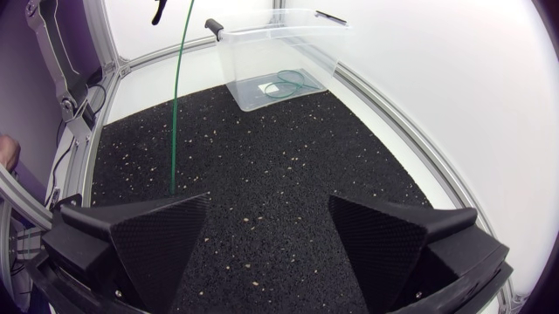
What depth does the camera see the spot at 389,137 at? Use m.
0.394

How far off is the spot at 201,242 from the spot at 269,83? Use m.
0.310

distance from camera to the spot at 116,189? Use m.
0.275

